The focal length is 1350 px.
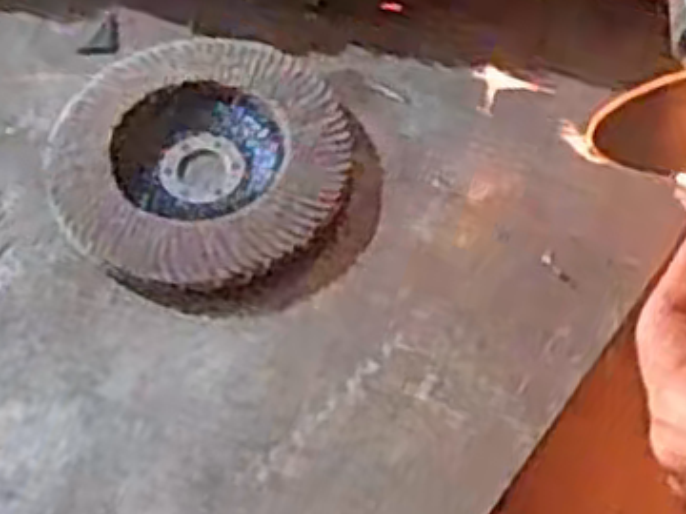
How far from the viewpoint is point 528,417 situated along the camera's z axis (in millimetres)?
408

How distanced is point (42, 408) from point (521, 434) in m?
0.144

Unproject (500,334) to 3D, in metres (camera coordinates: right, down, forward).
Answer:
(0.049, 0.024, 0.422)

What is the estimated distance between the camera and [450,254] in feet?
1.438

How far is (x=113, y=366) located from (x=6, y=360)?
0.109ft

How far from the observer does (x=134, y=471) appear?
40.4cm

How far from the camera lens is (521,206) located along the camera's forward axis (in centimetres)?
44.7

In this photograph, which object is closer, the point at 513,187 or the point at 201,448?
the point at 201,448

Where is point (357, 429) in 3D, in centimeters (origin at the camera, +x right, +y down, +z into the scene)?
(0.4, 5.2, 40.8)

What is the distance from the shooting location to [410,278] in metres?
0.434

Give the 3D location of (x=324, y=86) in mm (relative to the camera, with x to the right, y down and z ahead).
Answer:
(-6, -60, 472)

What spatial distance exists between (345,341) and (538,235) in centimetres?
7.4

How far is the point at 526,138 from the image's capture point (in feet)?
1.508

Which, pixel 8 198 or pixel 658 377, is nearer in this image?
pixel 658 377

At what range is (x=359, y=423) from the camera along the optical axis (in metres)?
0.409

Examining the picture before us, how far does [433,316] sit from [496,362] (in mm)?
25

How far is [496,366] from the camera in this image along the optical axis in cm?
41.7

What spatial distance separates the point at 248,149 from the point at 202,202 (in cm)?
2.5

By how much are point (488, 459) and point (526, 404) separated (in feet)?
0.070

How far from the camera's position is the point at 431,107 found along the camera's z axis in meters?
0.469
